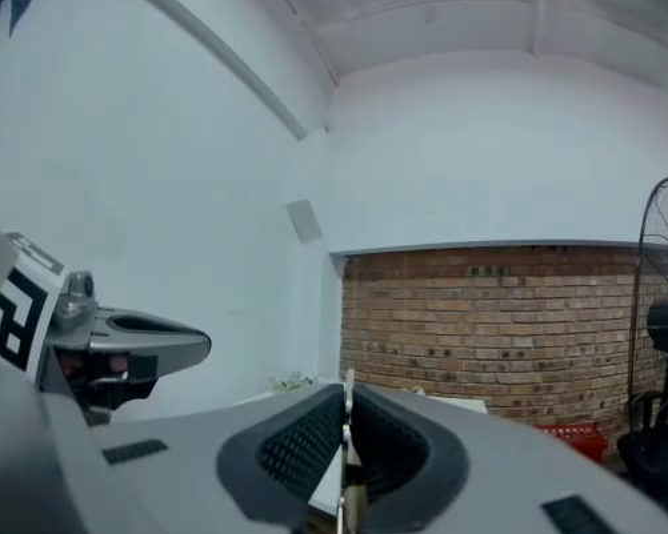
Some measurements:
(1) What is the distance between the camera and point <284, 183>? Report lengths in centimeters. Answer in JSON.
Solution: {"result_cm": 107.5}
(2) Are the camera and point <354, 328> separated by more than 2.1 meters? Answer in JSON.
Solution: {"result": false}
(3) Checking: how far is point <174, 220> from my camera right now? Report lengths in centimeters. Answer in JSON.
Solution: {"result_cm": 57.3}
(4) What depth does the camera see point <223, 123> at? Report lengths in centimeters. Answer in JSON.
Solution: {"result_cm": 72.9}
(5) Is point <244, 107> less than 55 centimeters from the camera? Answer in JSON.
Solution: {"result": false}
